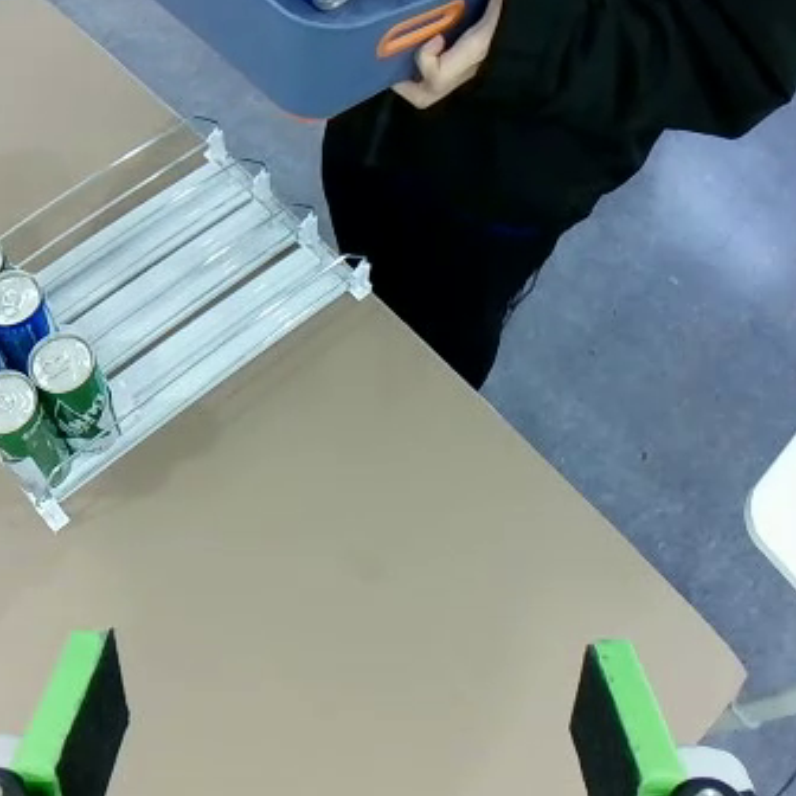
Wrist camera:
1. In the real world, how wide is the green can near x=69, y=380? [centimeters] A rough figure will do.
5
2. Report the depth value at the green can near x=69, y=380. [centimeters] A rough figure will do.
62
